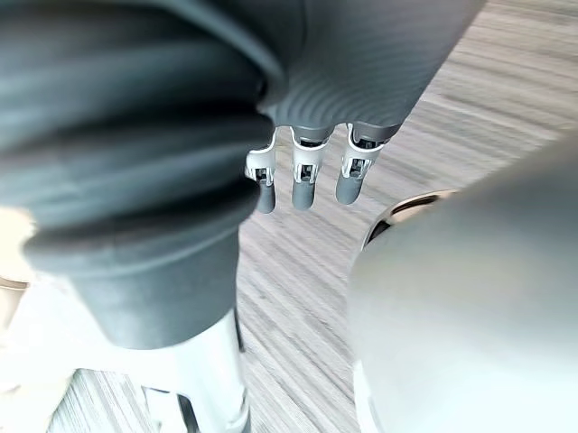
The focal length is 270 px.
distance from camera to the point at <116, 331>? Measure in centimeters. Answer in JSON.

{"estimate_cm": 6.2}

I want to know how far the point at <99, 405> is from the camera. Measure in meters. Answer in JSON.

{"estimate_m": 1.018}

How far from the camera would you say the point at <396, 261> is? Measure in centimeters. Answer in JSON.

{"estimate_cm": 10.2}

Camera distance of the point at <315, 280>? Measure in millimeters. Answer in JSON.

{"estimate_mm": 694}

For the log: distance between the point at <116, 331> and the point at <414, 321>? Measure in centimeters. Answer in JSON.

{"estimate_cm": 8.6}

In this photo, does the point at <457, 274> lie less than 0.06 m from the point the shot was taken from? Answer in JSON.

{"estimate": false}

